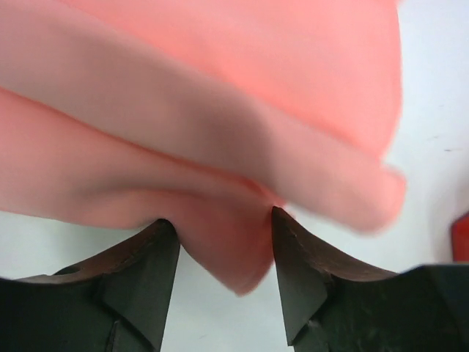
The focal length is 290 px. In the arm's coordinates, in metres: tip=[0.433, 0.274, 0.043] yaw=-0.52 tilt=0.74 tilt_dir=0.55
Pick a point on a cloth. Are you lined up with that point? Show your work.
Cloth: at (199, 114)
Going straight down, the gripper lands at: (225, 215)
Error right in the image ≈ -0.014 m
Error up in the image ≈ 0.052 m
Image right, in the arm's axes = (cos(yaw), sin(yaw)) = (cos(-0.52), sin(-0.52)) = (0.868, -0.497)
Image up, in the arm's axes = (-sin(yaw), cos(yaw)) = (0.497, 0.868)
Move = error right · image right + error up · image up = -0.014 · (0.868, -0.497) + 0.052 · (0.497, 0.868) = (0.014, 0.052) m
Target = tip + move = (0.433, 0.274) + (0.014, 0.052) = (0.447, 0.326) m
Distance to move = √(0.014² + 0.052²) = 0.054 m
Lined up (within 0.02 m)? 0.054 ≥ 0.02, so no
